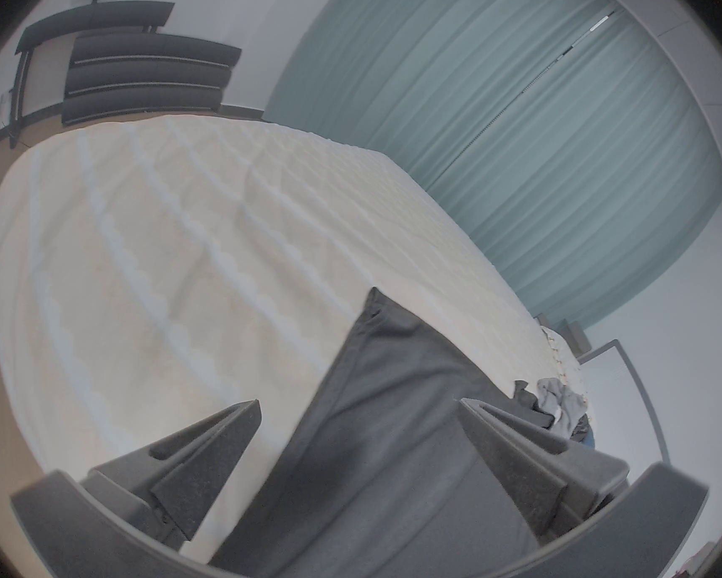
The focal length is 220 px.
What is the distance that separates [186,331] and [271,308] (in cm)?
7.8

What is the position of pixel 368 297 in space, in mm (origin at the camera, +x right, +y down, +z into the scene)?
(9, 11, 285)

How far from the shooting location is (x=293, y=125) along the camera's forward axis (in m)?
1.638

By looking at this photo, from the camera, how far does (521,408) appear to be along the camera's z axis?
0.370 meters

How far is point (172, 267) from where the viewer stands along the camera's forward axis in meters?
0.155

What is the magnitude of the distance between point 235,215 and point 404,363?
0.269 m

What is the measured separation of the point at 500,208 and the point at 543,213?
299mm

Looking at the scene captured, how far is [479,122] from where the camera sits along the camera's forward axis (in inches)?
42.43

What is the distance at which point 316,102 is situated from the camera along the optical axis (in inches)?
57.11

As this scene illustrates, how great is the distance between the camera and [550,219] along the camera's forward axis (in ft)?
3.706

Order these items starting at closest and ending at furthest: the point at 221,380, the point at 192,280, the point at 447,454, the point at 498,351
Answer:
1. the point at 221,380
2. the point at 192,280
3. the point at 447,454
4. the point at 498,351

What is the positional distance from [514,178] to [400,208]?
3.647 feet

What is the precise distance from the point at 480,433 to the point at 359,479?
12.9 cm

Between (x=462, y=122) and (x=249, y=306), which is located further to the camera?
(x=462, y=122)

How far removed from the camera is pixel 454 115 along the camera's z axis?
3.683 ft

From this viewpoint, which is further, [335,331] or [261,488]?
[335,331]

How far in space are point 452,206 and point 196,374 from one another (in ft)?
5.248

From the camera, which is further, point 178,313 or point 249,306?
point 249,306

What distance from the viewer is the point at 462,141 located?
3.862ft

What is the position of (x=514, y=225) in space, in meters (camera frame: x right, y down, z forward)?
(1.030, -0.437, 1.262)

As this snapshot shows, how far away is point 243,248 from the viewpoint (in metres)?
0.213

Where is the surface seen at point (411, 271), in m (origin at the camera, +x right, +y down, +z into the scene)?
(0.096, -0.034, 0.413)

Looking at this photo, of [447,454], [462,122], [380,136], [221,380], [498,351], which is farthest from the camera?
[380,136]
